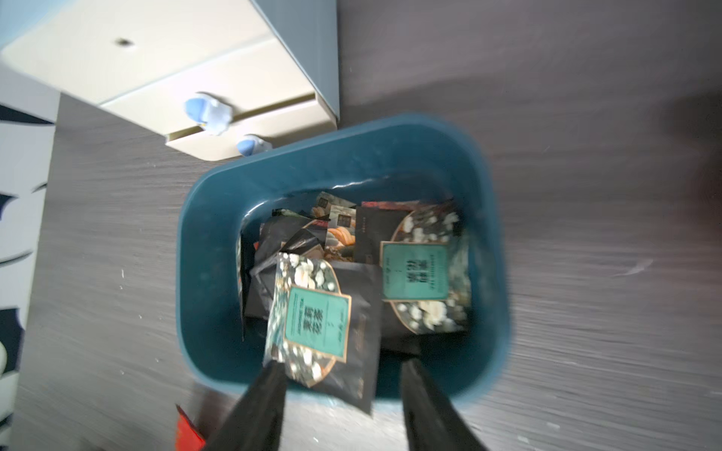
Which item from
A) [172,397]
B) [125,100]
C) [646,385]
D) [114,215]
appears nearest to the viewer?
[646,385]

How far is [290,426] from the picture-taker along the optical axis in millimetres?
238

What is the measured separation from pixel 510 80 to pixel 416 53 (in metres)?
0.081

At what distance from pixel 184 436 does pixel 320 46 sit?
0.375 metres

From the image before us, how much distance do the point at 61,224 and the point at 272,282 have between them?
48.6cm

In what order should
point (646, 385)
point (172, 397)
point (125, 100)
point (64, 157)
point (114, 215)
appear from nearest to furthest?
point (646, 385) < point (125, 100) < point (172, 397) < point (114, 215) < point (64, 157)

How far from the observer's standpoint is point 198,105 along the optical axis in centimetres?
18.6

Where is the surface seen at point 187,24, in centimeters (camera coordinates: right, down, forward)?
(-8.8, -10.2, 13.6)

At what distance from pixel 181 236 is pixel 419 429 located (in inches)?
8.84

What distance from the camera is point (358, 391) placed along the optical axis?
15.3 centimetres

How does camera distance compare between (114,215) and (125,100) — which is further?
(114,215)

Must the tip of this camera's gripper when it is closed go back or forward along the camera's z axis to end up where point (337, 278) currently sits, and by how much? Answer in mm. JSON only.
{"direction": "forward", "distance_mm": 69}

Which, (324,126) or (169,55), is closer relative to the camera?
(169,55)

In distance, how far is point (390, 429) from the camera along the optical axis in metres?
0.206

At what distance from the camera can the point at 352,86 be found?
0.246 m

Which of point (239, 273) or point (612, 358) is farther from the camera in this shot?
point (239, 273)

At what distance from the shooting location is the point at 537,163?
0.609 ft

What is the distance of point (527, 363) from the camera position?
0.581 ft

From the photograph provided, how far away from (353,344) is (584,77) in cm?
23.6

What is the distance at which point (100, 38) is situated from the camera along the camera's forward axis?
0.142 m

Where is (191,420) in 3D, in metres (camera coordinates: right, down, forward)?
(-0.178, 0.202, 0.283)

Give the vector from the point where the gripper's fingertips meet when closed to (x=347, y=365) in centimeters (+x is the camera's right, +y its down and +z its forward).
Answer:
(-0.3, 2.9, 6.1)

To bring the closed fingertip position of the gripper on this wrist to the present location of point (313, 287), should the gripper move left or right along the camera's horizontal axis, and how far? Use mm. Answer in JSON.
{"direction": "left", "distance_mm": 26}

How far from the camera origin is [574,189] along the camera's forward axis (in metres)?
0.176

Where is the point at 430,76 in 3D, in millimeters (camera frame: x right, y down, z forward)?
(69, -123, 220)

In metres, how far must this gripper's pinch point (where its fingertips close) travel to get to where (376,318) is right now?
0.060

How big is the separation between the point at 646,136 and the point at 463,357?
0.180 metres
